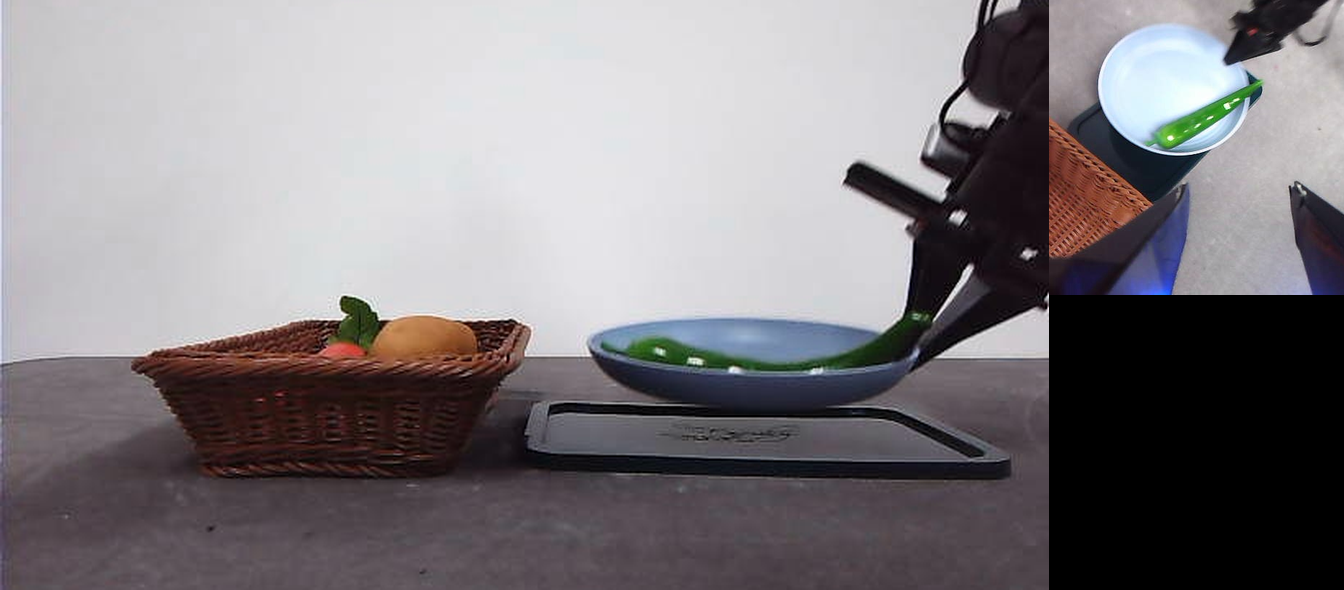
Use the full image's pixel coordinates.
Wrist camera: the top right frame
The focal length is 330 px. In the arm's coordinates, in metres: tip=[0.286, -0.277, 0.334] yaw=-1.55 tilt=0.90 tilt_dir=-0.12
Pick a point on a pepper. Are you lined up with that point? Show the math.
Pepper: at (1203, 117)
Going straight down, the gripper lands at: (1197, 279)
Error right in the image ≈ -0.007 m
Error up in the image ≈ 0.204 m
Image right, in the arm's axes = (cos(yaw), sin(yaw)) = (cos(-1.55), sin(-1.55)) = (0.021, -1.000)
Image up, in the arm's axes = (-sin(yaw), cos(yaw)) = (1.000, 0.021)
Move = error right × image right + error up × image up = -0.007 × (0.021, -1.000) + 0.204 × (1.000, 0.021) = (0.204, 0.011) m
Goal = tip + move = (0.286, -0.277) + (0.204, 0.011) = (0.490, -0.266) m
Distance to move = √(0.204² + 0.011²) = 0.204 m
Lined up (within 0.02 m)? 0.204 ≥ 0.02, so no
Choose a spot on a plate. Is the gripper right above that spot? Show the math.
Plate: at (1156, 69)
Going straight down, the gripper lands at: (1197, 279)
Error right in the image ≈ -0.082 m
Error up in the image ≈ 0.296 m
Image right, in the arm's axes = (cos(yaw), sin(yaw)) = (cos(-1.55), sin(-1.55)) = (0.021, -1.000)
Image up, in the arm's axes = (-sin(yaw), cos(yaw)) = (1.000, 0.021)
Move = error right × image right + error up × image up = -0.082 × (0.021, -1.000) + 0.296 × (1.000, 0.021) = (0.294, 0.088) m
Goal = tip + move = (0.286, -0.277) + (0.294, 0.088) = (0.580, -0.189) m
Distance to move = √(0.294² + 0.088²) = 0.307 m
Lined up (within 0.02 m)? 0.307 ≥ 0.02, so no
